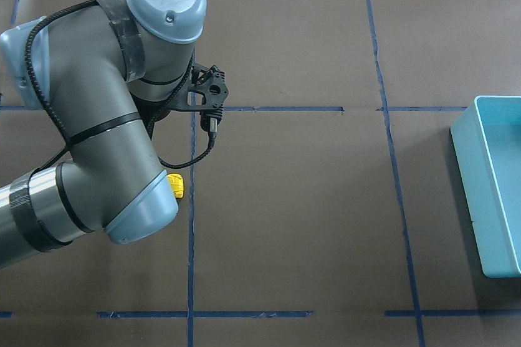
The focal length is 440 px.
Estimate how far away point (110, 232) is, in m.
0.403
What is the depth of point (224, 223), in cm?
81.6
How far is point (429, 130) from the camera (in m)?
0.889
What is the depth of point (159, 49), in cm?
42.5
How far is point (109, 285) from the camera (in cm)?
76.9
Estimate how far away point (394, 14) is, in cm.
98.3
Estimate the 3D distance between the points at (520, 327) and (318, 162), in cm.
44.4
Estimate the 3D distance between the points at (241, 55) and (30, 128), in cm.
46.6
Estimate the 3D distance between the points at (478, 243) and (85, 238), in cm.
72.0
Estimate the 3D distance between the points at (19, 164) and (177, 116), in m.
0.326
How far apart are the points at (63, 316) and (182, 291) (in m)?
0.211
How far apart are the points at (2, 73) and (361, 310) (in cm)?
85.0
